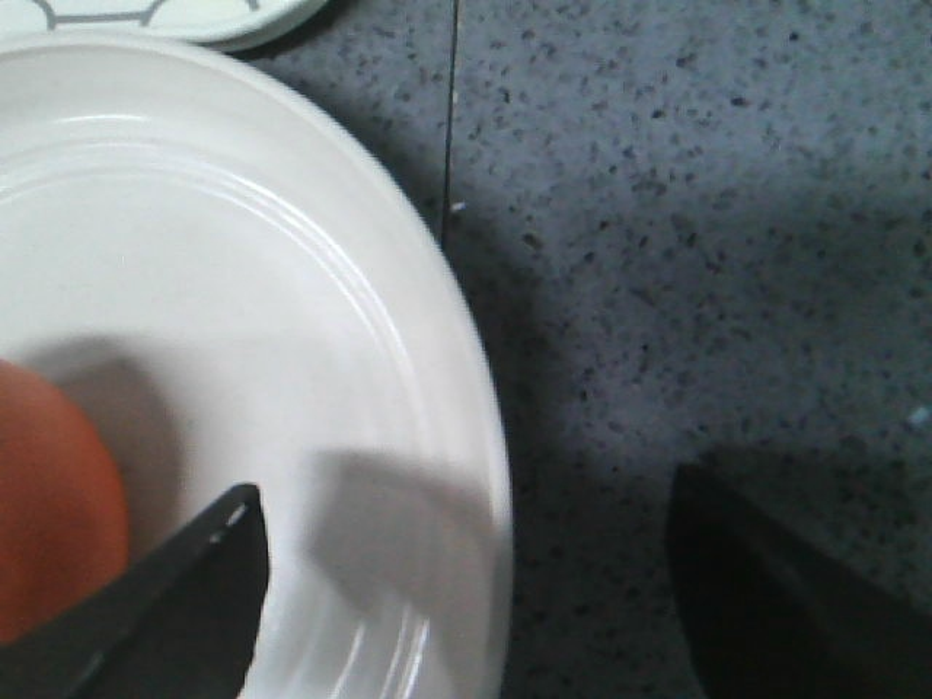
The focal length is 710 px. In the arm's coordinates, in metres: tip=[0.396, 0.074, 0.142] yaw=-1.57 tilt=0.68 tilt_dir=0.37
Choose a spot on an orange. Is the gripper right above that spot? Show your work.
Orange: pixel (63, 501)
Going straight down, the gripper lands at: (475, 528)
Offset right in the picture ~ -0.064 m
Offset up in the picture ~ 0.006 m
Picture right, in the arm's axes = (cos(yaw), sin(yaw)) = (cos(-1.57), sin(-1.57)) = (0.001, -1.000)
Picture up, in the arm's axes = (-sin(yaw), cos(yaw)) = (1.000, 0.001)
Move = offset right * picture right + offset up * picture up = -0.064 * (0.001, -1.000) + 0.006 * (1.000, 0.001) = (0.006, 0.064) m
Target = tip + move = (0.396, 0.074) + (0.006, 0.064) = (0.402, 0.138) m
Distance to move = sqrt(0.006**2 + 0.064**2) = 0.064 m
Lined up (within 0.02 m)? 0.064 >= 0.02, so no
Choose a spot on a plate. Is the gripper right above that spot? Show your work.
Plate: pixel (222, 277)
Going straight down, the gripper lands at: (475, 528)
Offset right in the picture ~ -0.050 m
Offset up in the picture ~ 0.050 m
Picture right, in the arm's axes = (cos(yaw), sin(yaw)) = (cos(-1.57), sin(-1.57)) = (0.001, -1.000)
Picture up, in the arm's axes = (-sin(yaw), cos(yaw)) = (1.000, 0.001)
Move = offset right * picture right + offset up * picture up = -0.050 * (0.001, -1.000) + 0.050 * (1.000, 0.001) = (0.050, 0.050) m
Target = tip + move = (0.396, 0.074) + (0.050, 0.050) = (0.446, 0.124) m
Distance to move = sqrt(0.050**2 + 0.050**2) = 0.071 m
Lined up (within 0.02 m)? 0.071 >= 0.02, so no
